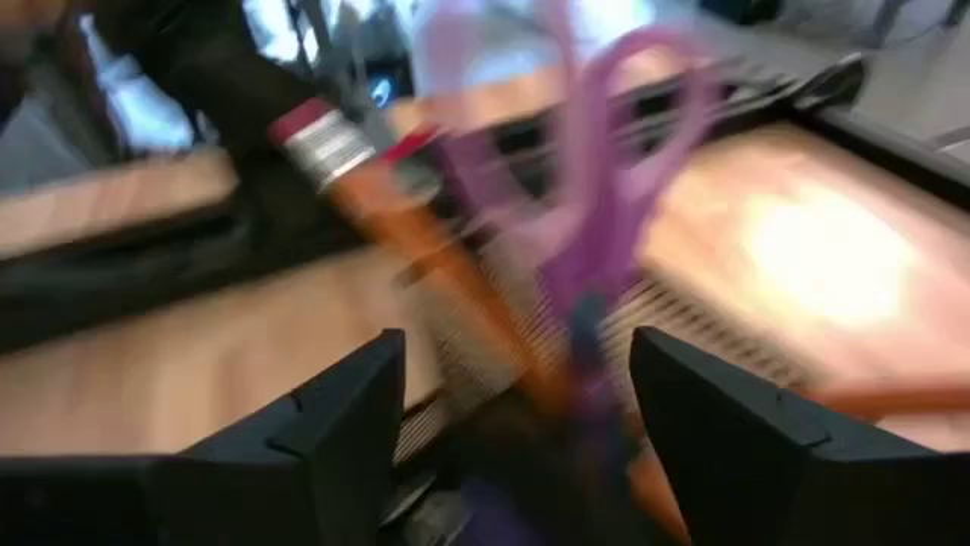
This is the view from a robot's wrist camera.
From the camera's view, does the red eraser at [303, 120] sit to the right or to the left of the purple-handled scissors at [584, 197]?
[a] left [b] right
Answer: a
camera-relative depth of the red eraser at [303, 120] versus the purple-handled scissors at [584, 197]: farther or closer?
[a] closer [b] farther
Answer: b
